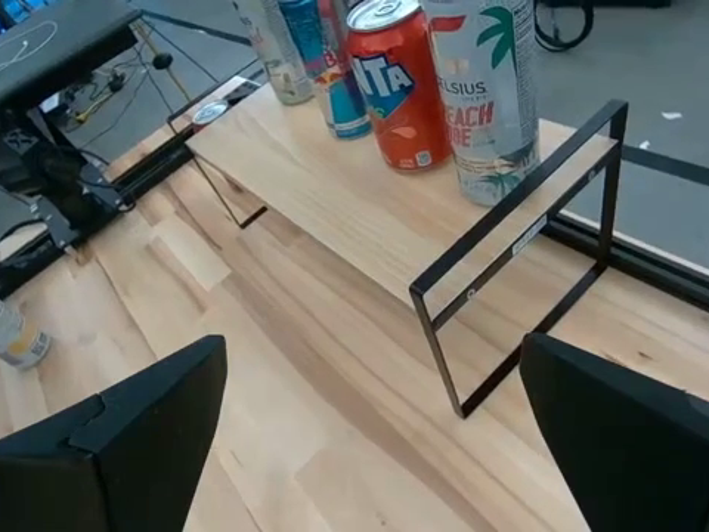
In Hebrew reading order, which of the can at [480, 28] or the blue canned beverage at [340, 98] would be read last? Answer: the blue canned beverage
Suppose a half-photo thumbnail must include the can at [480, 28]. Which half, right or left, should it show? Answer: right
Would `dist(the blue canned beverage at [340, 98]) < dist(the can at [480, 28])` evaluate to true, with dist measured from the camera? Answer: no
